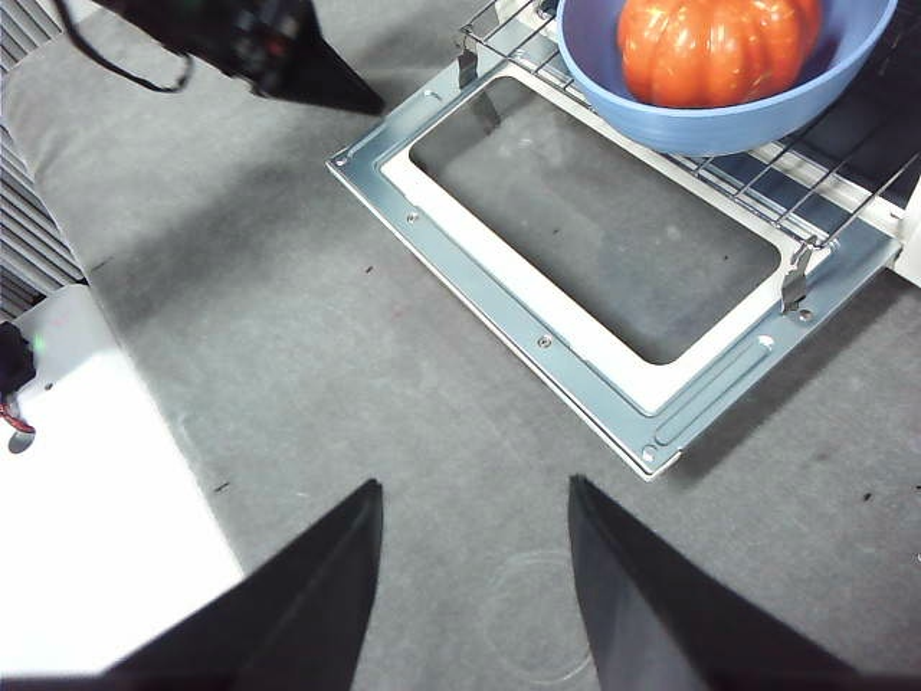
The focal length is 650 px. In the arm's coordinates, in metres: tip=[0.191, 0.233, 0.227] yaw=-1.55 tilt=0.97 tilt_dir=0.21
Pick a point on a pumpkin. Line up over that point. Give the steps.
Pumpkin: pixel (715, 48)
Going straight down, the gripper lands at: (593, 652)
Error right in the picture ≈ 0.084 m
Error up in the picture ≈ 0.203 m
Picture right, in the arm's axes = (cos(yaw), sin(yaw)) = (cos(-1.55), sin(-1.55)) = (0.021, -1.000)
Picture up, in the arm's axes = (-sin(yaw), cos(yaw)) = (1.000, 0.021)
Move = error right × picture right + error up × picture up = 0.084 × (0.021, -1.000) + 0.203 × (1.000, 0.021) = (0.205, -0.080) m
New position = tip + move = (0.191, 0.233) + (0.205, -0.080) = (0.396, 0.153) m
Length of the move = √(0.205² + (-0.080)²) = 0.220 m
Lined up before moving (within 0.02 m)? 0.220 ≥ 0.02, so no
